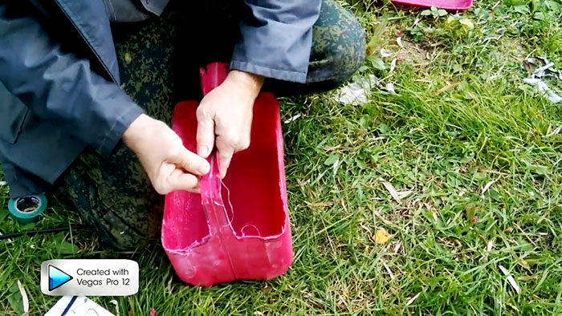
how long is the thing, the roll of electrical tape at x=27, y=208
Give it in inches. Estimated 2.5 inches.
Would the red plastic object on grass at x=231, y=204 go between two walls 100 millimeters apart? No
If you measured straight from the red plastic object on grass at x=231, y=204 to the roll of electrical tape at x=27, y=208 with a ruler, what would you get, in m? Just about 0.346 meters.
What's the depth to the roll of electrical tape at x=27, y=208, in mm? Its depth is about 1675 millimeters.
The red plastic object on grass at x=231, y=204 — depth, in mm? About 1657 millimeters.
